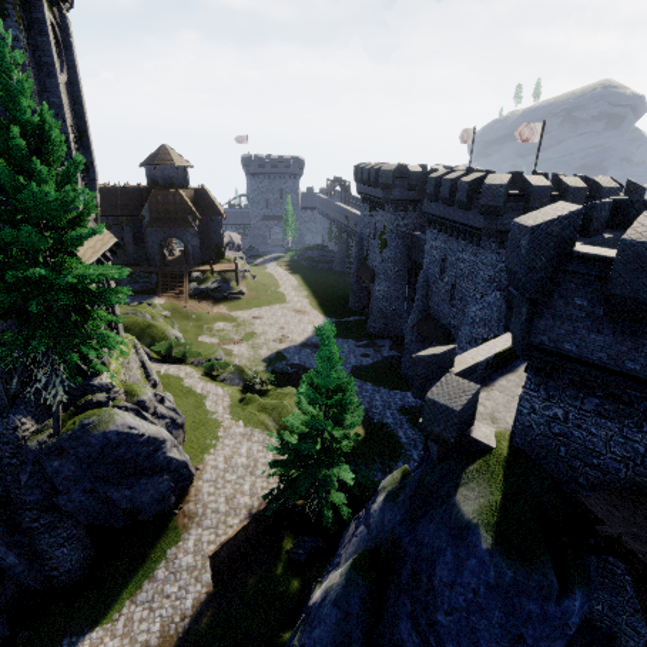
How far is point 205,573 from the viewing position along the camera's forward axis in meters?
20.2

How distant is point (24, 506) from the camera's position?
65.7 ft

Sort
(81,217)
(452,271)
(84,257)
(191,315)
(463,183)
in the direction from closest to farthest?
(81,217) → (84,257) → (463,183) → (452,271) → (191,315)

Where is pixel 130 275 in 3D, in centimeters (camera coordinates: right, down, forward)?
(-2275, -541, 5650)

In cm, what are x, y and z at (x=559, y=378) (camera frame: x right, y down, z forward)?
(658, 155, 1220)

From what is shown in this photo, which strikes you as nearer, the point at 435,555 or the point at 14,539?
the point at 435,555

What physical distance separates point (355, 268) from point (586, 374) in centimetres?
4723

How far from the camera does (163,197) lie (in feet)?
189

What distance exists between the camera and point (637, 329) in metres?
10.1

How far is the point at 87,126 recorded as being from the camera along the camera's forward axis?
23.9 metres

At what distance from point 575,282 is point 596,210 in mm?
2969

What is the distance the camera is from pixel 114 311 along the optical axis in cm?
2686

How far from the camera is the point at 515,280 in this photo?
1195 cm

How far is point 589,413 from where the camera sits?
1175cm

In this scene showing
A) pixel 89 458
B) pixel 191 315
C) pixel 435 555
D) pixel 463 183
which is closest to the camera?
pixel 435 555

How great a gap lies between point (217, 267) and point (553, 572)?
55.6 m

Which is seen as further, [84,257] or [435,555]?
[84,257]

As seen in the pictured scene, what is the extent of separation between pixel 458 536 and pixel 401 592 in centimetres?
313

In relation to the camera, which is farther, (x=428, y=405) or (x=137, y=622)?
(x=137, y=622)

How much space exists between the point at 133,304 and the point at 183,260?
719 inches

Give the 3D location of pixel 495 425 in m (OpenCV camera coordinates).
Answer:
(6.33, 3.77, 16.11)

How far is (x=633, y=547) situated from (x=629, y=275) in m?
6.01

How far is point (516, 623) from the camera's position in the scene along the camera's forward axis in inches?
414
